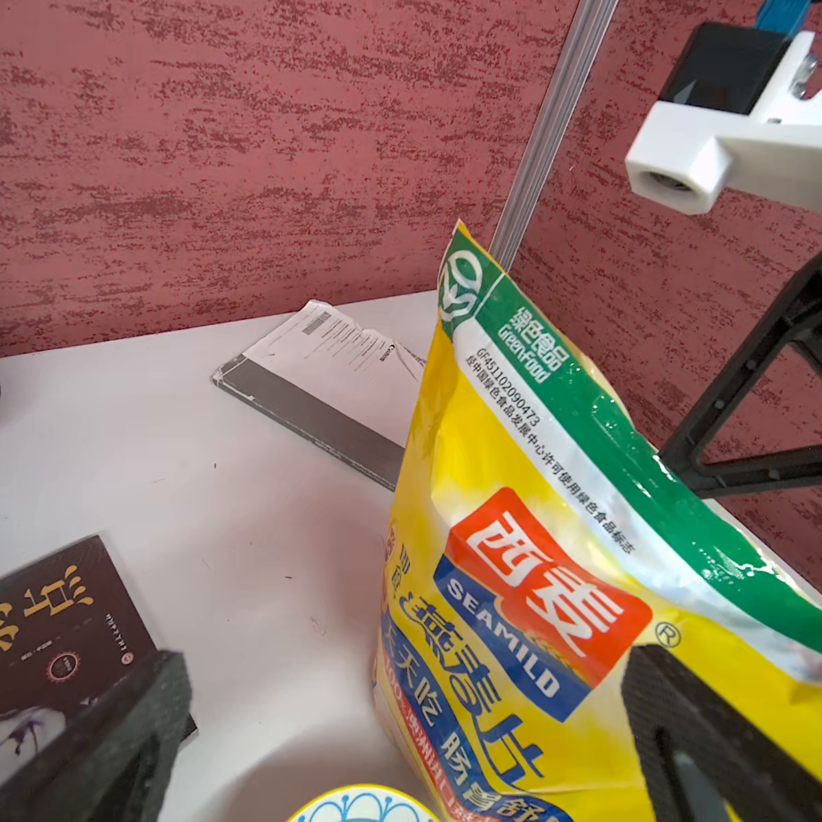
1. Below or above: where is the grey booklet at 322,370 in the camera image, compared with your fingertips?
above
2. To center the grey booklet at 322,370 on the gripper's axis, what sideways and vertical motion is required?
left 9.3 centimeters; down 11.0 centimeters
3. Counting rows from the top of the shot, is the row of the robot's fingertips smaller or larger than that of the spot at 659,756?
smaller
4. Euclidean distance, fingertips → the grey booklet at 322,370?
43.5 centimeters
